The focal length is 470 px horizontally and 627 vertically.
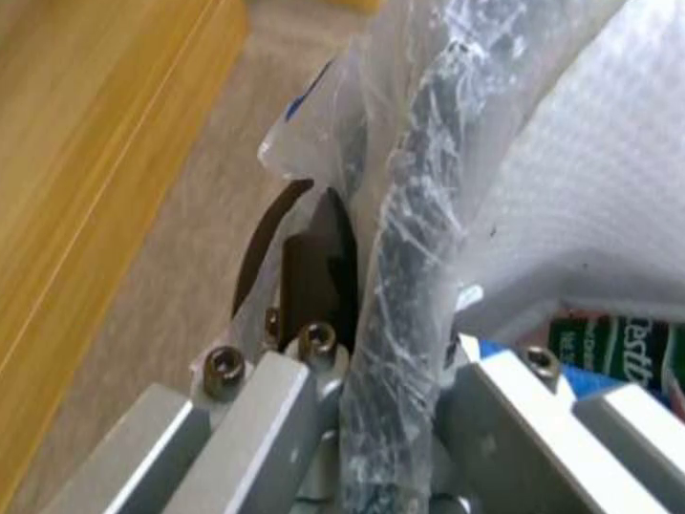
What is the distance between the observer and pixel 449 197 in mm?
88

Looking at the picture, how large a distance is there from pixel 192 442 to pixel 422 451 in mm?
44

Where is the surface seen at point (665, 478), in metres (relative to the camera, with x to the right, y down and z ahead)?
(0.048, 0.025, 0.076)

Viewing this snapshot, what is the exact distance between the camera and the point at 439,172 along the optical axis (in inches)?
3.45

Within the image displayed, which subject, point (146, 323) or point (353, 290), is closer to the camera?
point (353, 290)

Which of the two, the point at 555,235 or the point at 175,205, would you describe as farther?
the point at 175,205

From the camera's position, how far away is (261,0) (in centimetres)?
61.2

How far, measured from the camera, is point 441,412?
0.107 meters

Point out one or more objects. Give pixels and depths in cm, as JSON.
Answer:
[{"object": "green label", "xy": [637, 344], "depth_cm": 16.0}]

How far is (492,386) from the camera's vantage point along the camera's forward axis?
90 millimetres

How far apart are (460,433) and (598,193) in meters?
0.060

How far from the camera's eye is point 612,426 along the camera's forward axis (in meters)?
0.084

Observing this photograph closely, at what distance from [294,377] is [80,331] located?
1.290ft

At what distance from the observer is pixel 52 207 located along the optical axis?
0.384 m

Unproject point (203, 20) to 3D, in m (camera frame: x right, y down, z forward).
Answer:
(-0.150, -0.190, 0.482)

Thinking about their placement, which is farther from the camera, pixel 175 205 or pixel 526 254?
pixel 175 205

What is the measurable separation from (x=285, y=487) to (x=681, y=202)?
0.361ft

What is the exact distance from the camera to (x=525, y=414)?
0.274 feet
